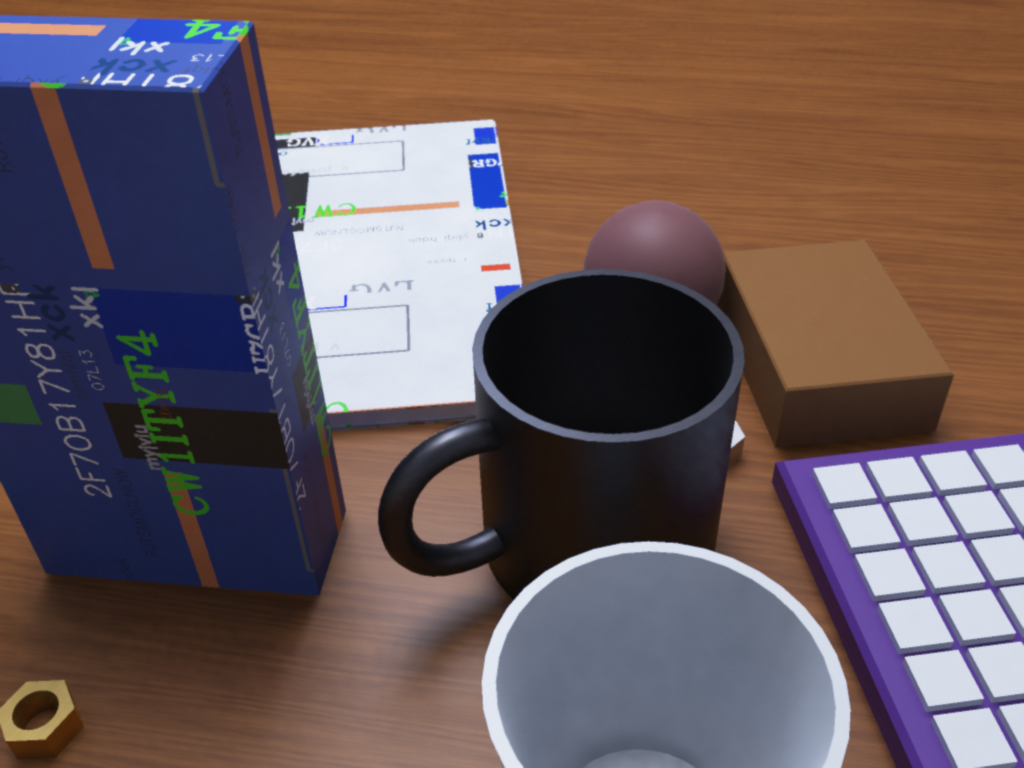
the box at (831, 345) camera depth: 39.1 centimeters.
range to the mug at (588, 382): 36.5 centimeters.
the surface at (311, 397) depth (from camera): 32.5 centimeters.
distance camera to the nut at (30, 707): 31.4 centimeters.
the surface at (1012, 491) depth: 35.2 centimeters.
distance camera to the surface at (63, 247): 26.4 centimeters.
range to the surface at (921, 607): 31.8 centimeters.
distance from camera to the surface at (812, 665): 24.2 centimeters.
